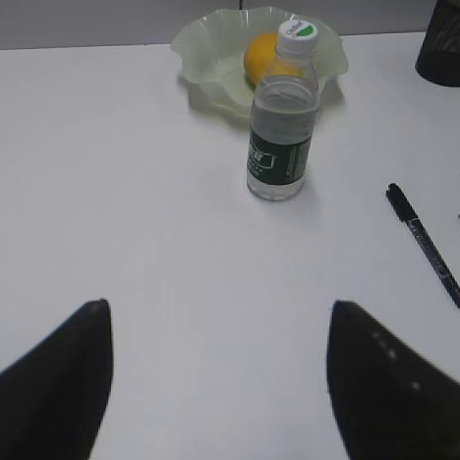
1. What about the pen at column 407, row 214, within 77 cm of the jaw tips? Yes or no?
Yes
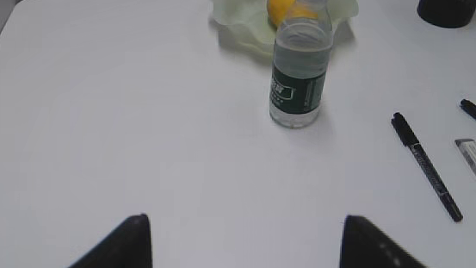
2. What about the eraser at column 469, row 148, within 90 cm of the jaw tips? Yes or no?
Yes
